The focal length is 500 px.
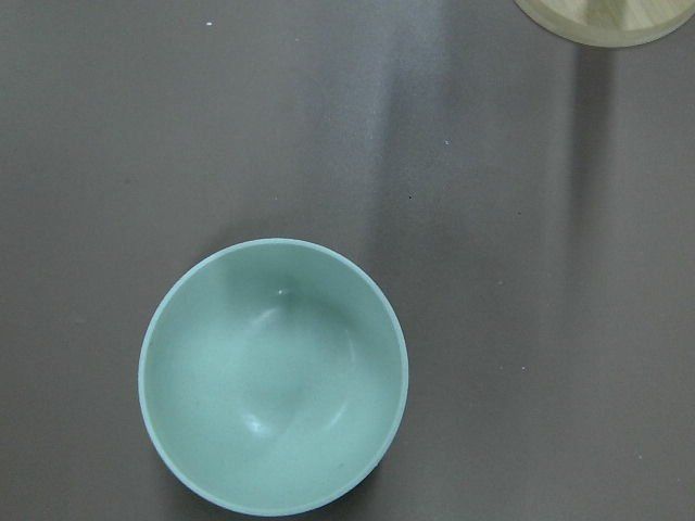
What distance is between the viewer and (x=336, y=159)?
328 mm

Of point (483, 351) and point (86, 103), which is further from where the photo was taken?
point (86, 103)

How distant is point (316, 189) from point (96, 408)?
0.626 feet

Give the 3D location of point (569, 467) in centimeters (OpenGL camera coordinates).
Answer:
(12.9, -12.2, -29.2)

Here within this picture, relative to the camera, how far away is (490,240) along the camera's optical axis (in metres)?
0.316

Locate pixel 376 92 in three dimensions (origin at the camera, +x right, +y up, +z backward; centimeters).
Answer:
(1.8, 11.1, -33.5)

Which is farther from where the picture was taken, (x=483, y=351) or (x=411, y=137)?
(x=411, y=137)

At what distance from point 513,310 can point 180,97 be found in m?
0.257

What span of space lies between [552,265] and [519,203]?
4.4 cm

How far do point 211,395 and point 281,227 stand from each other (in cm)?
11.0

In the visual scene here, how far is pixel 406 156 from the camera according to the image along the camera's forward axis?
0.327m

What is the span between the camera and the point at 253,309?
0.987ft

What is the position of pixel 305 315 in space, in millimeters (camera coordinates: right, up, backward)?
(-26, -34, -306)

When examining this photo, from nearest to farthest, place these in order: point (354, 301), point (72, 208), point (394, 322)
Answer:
point (394, 322)
point (354, 301)
point (72, 208)

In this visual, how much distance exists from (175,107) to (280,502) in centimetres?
25.2

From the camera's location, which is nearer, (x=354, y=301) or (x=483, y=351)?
(x=354, y=301)

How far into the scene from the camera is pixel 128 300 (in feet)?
1.033

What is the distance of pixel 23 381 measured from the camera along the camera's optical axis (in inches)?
12.11

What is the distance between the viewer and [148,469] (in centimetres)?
29.8

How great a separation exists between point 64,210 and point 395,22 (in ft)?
0.831

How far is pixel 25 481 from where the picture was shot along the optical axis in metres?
0.298

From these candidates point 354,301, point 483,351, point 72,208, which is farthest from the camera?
point 72,208

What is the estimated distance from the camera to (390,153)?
0.327 m
